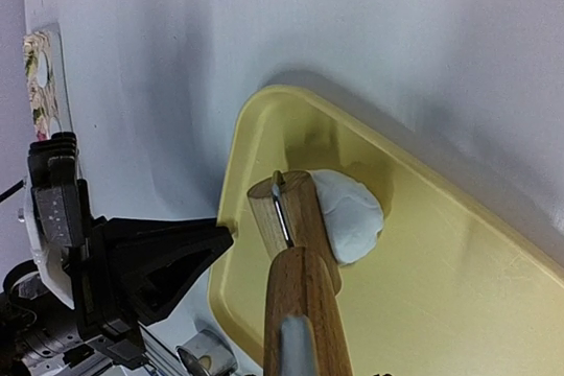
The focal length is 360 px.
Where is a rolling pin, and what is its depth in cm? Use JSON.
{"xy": [300, 227], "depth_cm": 14.3}
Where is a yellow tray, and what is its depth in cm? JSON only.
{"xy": [514, 363], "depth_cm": 14.8}
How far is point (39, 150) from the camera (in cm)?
12.4
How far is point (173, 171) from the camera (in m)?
0.256
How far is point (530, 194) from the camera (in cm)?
11.9
